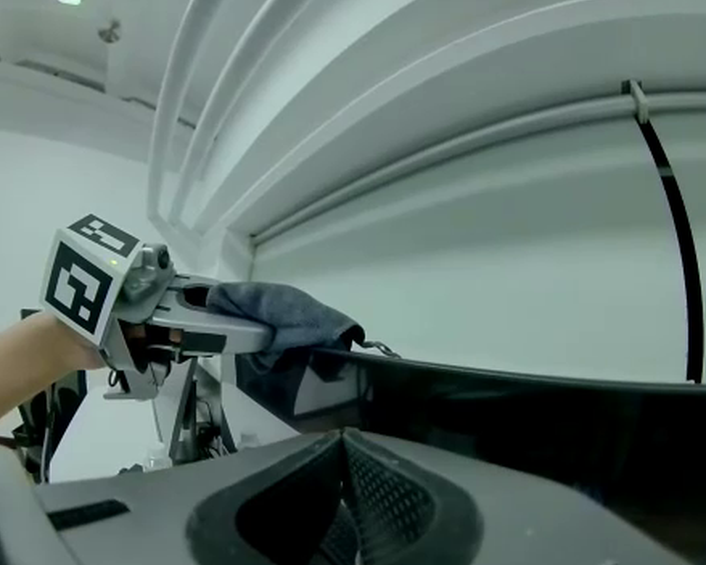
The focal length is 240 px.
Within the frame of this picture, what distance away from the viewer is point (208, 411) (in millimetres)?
832

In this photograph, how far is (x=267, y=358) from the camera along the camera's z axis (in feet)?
0.694

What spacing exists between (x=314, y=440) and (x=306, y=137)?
3.364 feet

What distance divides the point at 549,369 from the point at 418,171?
0.616 metres

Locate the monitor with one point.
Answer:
(605, 443)

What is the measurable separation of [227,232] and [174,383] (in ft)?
3.582

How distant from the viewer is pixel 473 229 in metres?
0.546

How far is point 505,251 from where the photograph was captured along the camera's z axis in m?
0.481

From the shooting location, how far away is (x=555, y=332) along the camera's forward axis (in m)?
0.377

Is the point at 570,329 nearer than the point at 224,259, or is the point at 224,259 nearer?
the point at 570,329

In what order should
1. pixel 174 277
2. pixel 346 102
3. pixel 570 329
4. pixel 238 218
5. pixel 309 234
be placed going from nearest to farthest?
pixel 174 277 < pixel 570 329 < pixel 346 102 < pixel 309 234 < pixel 238 218

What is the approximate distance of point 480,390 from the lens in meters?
0.110

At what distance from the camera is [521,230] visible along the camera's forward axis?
46.4 cm

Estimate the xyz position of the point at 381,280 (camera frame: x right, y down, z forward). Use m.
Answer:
(0.085, -0.005, 0.714)

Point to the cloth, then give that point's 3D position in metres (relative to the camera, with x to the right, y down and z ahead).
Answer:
(291, 317), at (-0.052, 0.030, 0.202)

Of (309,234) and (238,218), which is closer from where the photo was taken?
(309,234)

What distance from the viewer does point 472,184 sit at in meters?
0.569

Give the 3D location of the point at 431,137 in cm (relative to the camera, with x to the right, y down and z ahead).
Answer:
(21.9, -40.8, 62.4)

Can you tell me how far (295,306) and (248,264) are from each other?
4.555 ft
